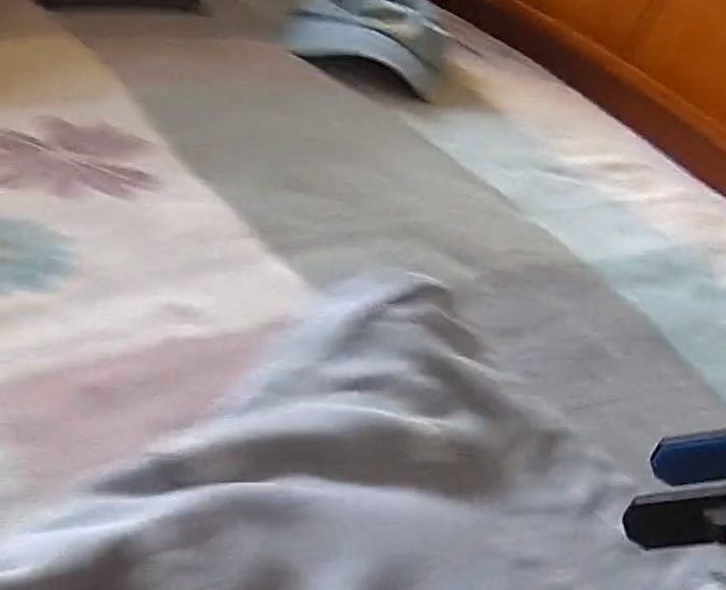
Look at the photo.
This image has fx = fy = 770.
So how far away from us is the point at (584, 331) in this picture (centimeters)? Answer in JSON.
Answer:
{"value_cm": 45}
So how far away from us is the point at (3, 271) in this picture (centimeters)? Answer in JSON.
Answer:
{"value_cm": 31}
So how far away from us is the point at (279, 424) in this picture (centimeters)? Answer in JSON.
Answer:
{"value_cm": 26}
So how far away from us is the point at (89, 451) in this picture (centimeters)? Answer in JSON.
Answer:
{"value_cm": 25}
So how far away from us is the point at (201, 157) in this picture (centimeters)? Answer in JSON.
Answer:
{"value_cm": 46}
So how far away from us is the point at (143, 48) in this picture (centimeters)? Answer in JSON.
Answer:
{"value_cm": 58}
